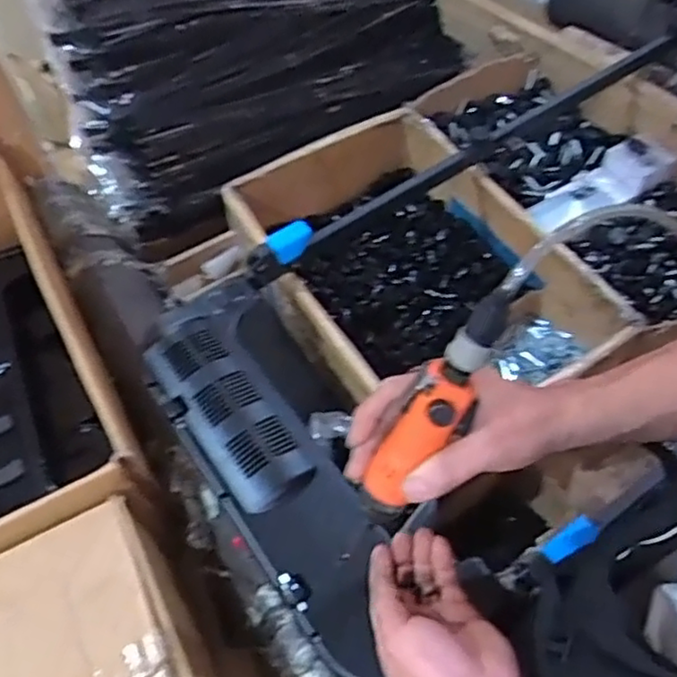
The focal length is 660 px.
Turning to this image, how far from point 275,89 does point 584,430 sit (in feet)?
4.880

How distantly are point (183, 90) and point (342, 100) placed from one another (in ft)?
1.473

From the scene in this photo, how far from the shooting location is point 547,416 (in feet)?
1.577

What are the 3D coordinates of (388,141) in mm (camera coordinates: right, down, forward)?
(79, -314, 1058)

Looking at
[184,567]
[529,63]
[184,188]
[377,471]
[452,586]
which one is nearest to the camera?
[377,471]

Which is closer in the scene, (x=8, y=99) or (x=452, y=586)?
(x=452, y=586)

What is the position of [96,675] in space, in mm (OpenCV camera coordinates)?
(-212, 294, 579)

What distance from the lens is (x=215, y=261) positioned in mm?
1123

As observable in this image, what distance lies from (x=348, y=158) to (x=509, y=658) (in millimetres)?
770

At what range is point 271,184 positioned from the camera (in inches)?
39.52

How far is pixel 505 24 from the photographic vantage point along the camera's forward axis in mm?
1204

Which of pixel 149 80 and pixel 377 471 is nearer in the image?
pixel 377 471

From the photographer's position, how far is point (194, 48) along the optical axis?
5.084 feet

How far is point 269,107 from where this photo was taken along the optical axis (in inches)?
70.38

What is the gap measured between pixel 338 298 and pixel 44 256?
0.420 m

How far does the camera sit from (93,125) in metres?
1.591

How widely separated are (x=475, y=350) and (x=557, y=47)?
93.2 centimetres

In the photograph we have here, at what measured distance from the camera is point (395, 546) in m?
0.588

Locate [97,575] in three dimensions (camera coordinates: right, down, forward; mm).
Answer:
(-220, 216, 605)

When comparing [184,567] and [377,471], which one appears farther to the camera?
[184,567]

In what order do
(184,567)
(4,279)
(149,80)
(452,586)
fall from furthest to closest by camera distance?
(149,80) → (4,279) → (184,567) → (452,586)

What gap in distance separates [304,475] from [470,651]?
24.4cm

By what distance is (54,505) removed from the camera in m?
0.631
